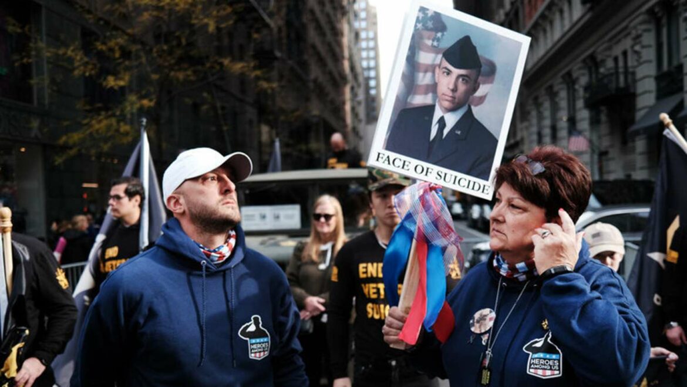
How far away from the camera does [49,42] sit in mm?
9852

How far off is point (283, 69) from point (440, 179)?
2650cm

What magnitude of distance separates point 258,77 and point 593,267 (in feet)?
47.0

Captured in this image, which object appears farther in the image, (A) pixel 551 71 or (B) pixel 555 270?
(A) pixel 551 71

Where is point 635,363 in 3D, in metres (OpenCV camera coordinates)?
(0.93, 0.54, 2.15)

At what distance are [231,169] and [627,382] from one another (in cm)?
184

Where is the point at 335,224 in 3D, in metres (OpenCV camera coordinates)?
(-0.07, 0.26, 5.65)

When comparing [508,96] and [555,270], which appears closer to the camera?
[555,270]

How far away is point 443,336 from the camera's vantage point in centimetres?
261

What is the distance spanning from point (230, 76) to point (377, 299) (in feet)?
38.4

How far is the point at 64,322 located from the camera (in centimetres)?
398

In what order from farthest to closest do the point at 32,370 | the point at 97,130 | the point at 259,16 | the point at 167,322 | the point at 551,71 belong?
the point at 551,71
the point at 259,16
the point at 97,130
the point at 32,370
the point at 167,322

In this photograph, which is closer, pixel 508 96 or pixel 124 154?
pixel 508 96

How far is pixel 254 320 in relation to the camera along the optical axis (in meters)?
2.86

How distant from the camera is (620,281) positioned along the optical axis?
2359mm

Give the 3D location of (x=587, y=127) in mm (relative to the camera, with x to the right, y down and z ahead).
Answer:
(12674, -3432, 35062)

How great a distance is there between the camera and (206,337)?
2680 millimetres

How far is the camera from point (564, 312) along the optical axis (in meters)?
2.09

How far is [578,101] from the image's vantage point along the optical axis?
36.5 metres

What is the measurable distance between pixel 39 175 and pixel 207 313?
8.18 m

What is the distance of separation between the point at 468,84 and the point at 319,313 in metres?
2.86

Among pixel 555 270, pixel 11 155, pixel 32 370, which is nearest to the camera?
pixel 555 270

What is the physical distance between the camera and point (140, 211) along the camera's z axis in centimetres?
567
